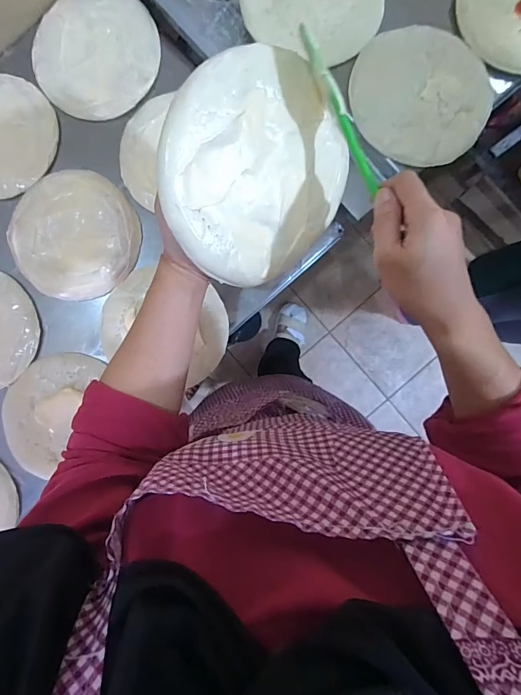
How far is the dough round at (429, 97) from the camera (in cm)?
55.5
